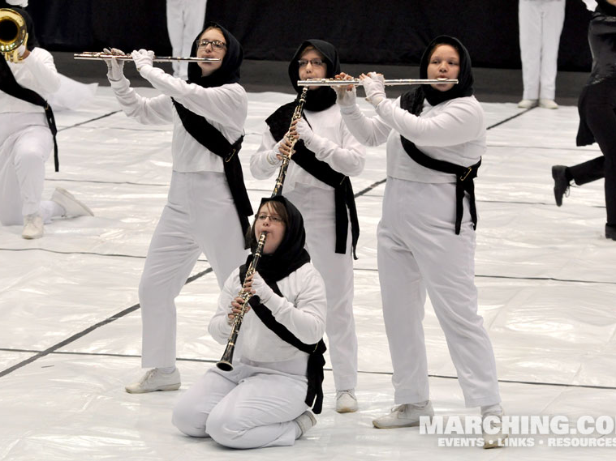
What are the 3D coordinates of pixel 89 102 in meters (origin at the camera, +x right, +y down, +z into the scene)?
(-2.27, -1.33, 24.84)

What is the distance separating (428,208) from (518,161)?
36.7ft

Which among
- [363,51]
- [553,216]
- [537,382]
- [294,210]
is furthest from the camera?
[363,51]

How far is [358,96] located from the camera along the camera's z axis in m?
26.5

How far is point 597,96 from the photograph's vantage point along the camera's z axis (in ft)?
49.0

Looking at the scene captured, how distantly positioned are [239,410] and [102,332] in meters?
3.14

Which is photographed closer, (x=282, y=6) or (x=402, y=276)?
(x=402, y=276)

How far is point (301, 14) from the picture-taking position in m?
28.9

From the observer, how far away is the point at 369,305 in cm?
1248

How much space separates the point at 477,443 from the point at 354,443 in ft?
1.47

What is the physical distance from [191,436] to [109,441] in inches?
12.1

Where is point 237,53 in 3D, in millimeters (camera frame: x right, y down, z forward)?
(-292, -732, 9884)

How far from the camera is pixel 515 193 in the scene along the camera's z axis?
1773 centimetres

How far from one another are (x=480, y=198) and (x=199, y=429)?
8.85 m

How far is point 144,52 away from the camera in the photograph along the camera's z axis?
1003 cm

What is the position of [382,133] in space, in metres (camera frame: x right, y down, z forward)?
(0.29, -0.38, 9.41)

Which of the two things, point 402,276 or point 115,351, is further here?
point 115,351

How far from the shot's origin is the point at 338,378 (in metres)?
9.55

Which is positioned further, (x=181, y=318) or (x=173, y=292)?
(x=181, y=318)

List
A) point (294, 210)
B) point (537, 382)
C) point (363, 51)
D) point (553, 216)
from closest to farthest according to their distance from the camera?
1. point (294, 210)
2. point (537, 382)
3. point (553, 216)
4. point (363, 51)

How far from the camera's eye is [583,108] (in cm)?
1522

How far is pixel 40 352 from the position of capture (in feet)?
35.9

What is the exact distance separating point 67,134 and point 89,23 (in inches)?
336
